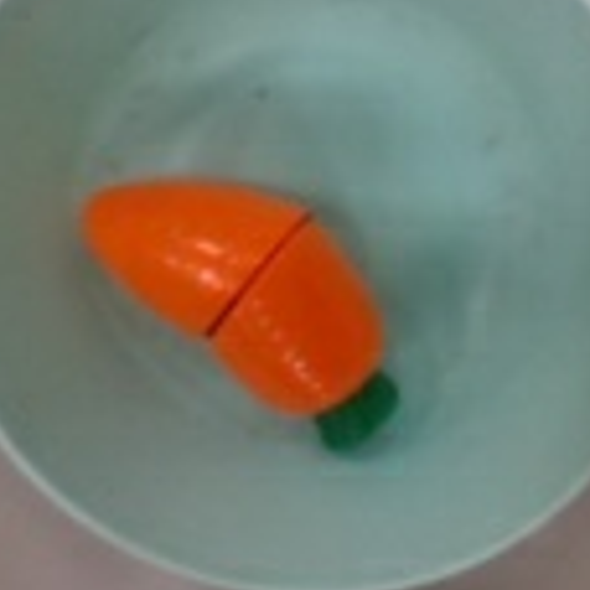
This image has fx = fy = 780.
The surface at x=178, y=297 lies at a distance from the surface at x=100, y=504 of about 0.043 m.
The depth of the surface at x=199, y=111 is 0.174 m.
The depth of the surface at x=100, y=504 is 0.154 m.
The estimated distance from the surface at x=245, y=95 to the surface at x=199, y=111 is 0.011 m.
